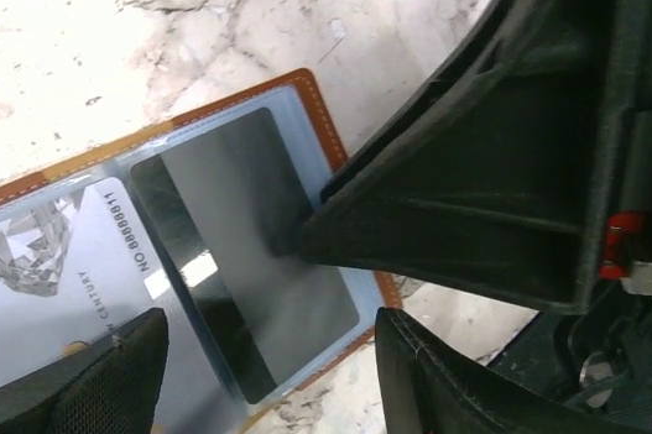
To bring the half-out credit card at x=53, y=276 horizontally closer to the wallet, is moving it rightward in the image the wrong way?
no
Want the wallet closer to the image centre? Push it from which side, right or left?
left
